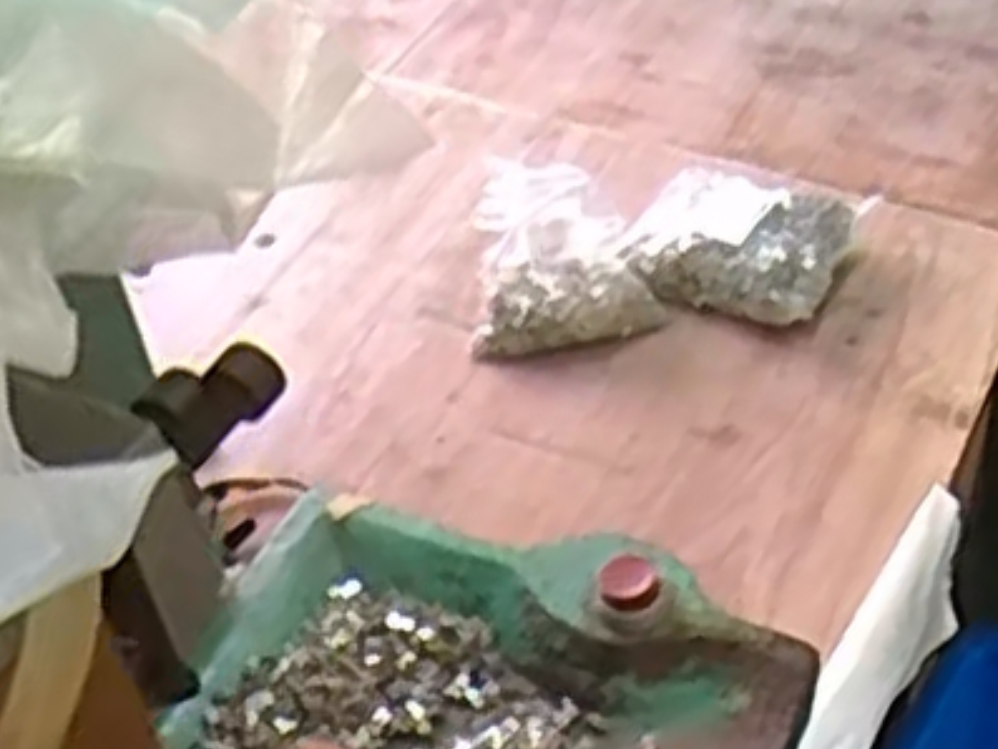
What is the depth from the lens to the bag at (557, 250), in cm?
67.5
